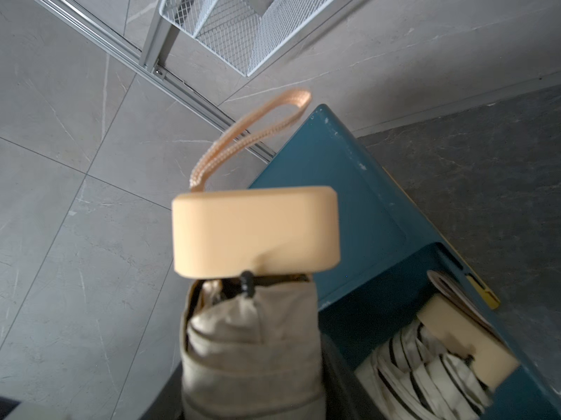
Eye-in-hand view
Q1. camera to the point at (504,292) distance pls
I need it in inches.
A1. 11.3 in

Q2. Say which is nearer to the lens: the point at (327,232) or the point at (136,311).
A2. the point at (327,232)

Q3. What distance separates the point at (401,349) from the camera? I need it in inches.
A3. 7.1 in

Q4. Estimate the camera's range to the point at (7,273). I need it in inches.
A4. 16.7 in

